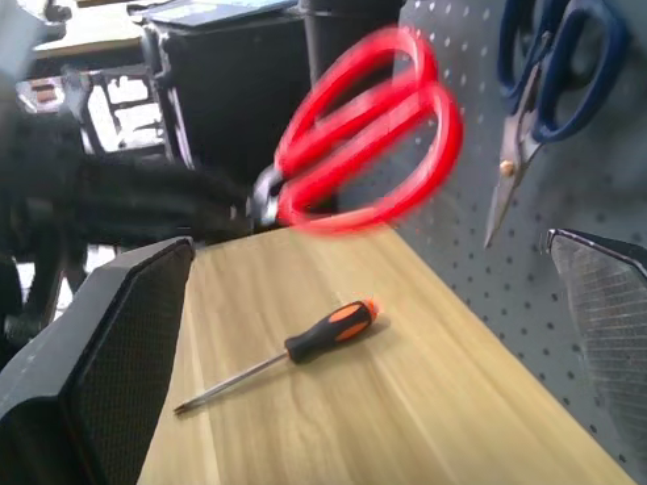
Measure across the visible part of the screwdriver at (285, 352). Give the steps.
Physical size: about 17.2 cm
Opposite edges: (175, 408), (376, 308)
Size in the image = sqrt((376 - 175)^2 + (408 - 308)^2) = 225 px
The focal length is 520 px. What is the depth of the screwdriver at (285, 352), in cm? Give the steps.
Distance = focal length * physical size / size in the image = 520 * 17.2 / 225 = 39.8 cm
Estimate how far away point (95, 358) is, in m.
0.065
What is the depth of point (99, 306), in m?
0.072
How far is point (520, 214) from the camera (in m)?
0.345
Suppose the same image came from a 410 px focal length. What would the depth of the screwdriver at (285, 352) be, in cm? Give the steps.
Distance = focal length * physical size / size in the image = 410 * 17.2 / 225 = 31.3 cm
